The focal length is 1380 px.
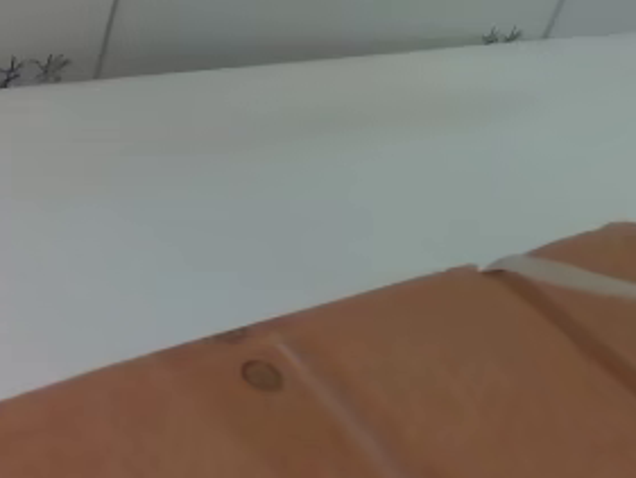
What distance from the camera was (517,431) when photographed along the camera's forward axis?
0.626 m

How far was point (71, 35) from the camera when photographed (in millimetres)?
830

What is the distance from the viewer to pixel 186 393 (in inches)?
22.95

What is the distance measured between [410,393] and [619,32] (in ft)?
2.166

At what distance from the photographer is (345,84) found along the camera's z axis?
0.947 metres

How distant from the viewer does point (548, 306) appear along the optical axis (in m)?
0.734

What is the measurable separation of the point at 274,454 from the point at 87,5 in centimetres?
36.6

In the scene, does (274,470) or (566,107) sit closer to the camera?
(274,470)

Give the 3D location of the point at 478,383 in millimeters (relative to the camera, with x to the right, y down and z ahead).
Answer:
(75, 68, 650)

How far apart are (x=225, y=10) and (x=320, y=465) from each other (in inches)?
16.15

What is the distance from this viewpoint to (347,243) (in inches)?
29.86

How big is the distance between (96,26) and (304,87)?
0.157m

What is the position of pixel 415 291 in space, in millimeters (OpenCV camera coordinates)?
(50, 27, 710)

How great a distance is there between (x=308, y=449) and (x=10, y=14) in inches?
13.97

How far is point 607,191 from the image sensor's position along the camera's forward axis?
908 mm

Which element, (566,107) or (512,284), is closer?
(512,284)

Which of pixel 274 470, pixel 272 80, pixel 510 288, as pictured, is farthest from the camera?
pixel 272 80

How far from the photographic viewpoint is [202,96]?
0.872 meters

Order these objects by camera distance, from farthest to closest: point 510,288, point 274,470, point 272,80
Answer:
point 272,80 → point 510,288 → point 274,470

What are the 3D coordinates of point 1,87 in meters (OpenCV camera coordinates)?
(-0.191, -0.091, 0.823)

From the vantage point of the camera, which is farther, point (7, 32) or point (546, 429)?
point (7, 32)

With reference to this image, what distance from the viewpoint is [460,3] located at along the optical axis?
3.410 feet

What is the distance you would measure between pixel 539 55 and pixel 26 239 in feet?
1.800
